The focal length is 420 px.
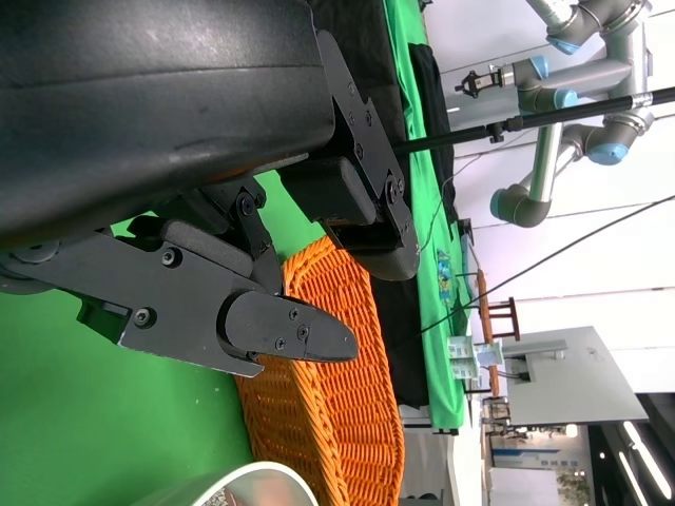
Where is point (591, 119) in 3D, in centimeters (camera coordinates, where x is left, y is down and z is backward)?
(-87.4, -47.7, -144.7)

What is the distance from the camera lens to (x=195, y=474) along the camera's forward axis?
28.2 cm

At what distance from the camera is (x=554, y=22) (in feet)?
4.135

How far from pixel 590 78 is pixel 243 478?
1553mm

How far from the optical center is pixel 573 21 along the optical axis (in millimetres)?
1248

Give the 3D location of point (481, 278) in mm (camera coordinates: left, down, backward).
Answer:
(-396, 73, -1197)

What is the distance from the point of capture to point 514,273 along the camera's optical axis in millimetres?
1877

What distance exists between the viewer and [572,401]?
116.8 centimetres

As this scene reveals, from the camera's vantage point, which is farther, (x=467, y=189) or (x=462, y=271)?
(x=467, y=189)

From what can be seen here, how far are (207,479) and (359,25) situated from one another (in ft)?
2.620

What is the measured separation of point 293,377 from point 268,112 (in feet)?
0.784

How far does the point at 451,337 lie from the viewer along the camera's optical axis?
0.965 meters

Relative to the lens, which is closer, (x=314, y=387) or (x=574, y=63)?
(x=314, y=387)

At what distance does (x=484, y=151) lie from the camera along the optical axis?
66.38 inches

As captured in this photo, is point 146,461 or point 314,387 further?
point 314,387

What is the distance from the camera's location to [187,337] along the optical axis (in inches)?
3.41

